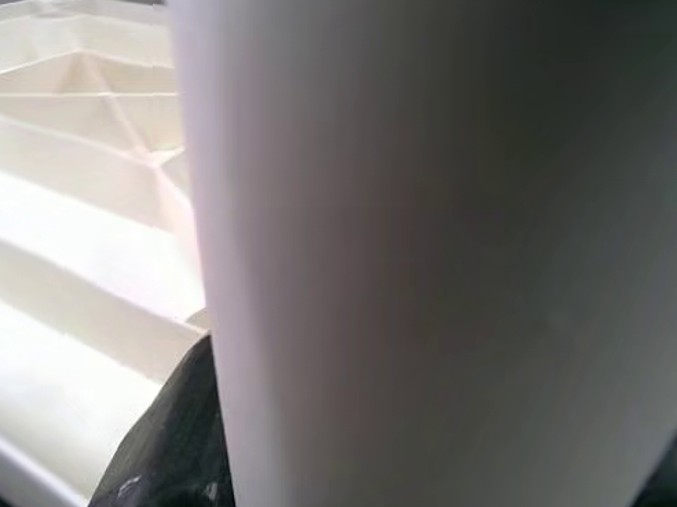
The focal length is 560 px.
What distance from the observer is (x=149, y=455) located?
0.06 m

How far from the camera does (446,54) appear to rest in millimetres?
41

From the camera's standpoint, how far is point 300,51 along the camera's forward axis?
4.4 cm

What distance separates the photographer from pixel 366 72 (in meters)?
0.04

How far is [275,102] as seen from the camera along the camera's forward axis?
0.05 meters

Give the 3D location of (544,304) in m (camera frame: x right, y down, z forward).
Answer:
(0.018, 0.005, 0.049)

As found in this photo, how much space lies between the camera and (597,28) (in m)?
0.04

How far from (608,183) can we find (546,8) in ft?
0.05

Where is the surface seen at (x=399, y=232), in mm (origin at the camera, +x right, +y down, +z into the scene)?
(5, -2, 47)

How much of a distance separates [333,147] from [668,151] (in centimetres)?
2.6

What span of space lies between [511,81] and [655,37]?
0.033ft

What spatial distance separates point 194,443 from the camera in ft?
0.20

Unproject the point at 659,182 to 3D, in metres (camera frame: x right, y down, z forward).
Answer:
(0.026, -0.006, 0.044)

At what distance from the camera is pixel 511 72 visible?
0.04 metres

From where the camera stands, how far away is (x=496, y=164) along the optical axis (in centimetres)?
4.4
